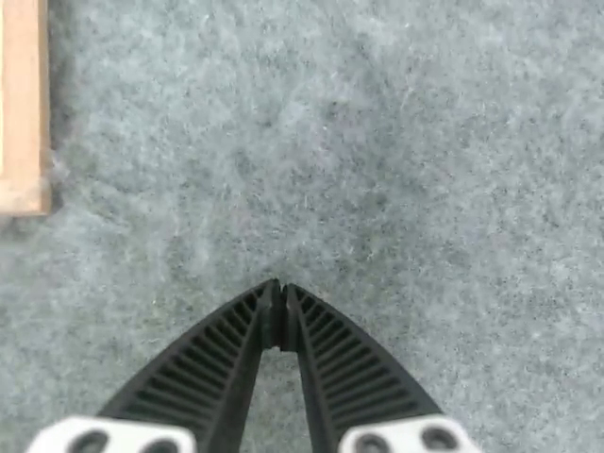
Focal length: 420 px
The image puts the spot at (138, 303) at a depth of 14 cm.
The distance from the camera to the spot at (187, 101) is 15 cm.
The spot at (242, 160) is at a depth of 15 cm.
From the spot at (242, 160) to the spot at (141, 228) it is 4 cm.
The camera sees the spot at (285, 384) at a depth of 14 cm.
